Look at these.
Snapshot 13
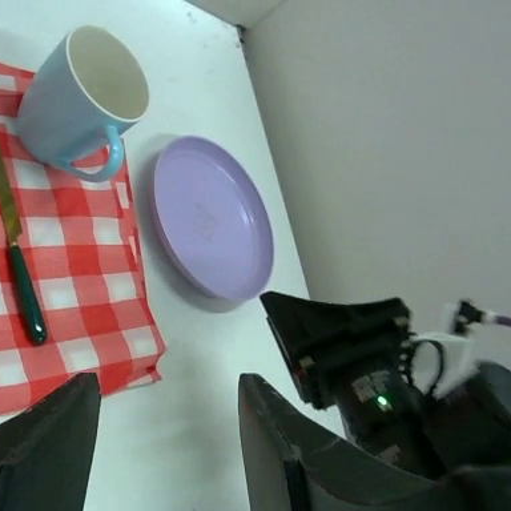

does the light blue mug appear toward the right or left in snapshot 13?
left
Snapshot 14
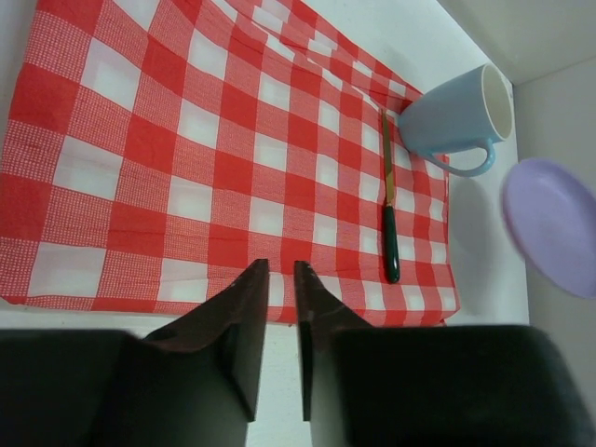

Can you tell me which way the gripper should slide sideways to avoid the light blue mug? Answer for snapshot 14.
left
